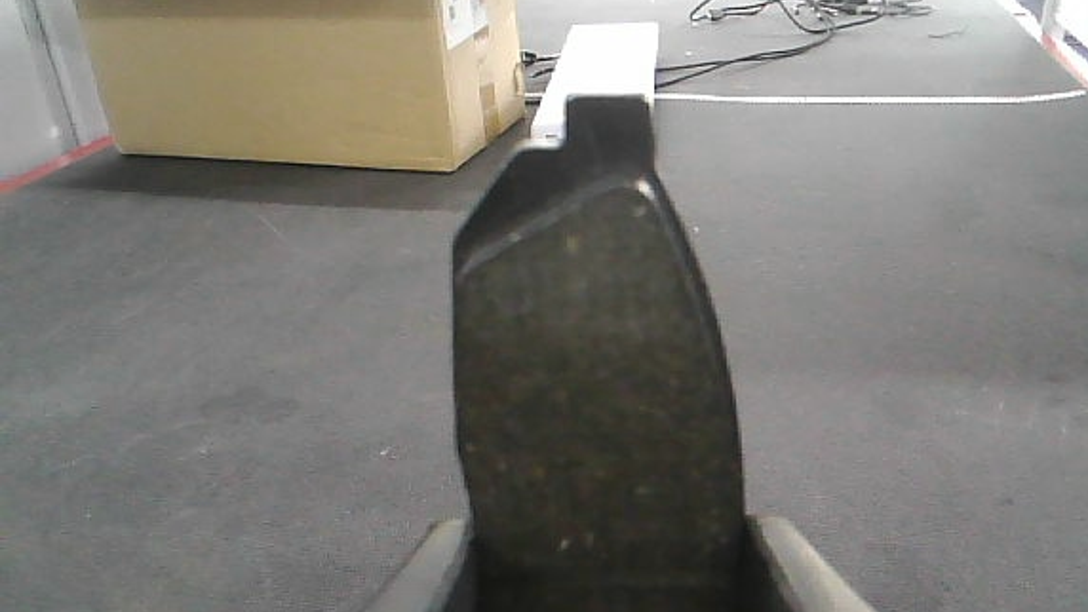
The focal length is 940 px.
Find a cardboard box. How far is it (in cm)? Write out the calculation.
Pixel: (331, 52)
Opposite edges: (92, 55), (518, 55)
Apparent size = 518 - 92 = 426 px
Real size: about 50.5 cm
Distance from the camera = focal length * real size / apparent size = 940 * 50.5 / 426 = 111.4 cm
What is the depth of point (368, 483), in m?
0.576
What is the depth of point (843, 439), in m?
0.594
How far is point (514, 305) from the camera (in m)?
0.108
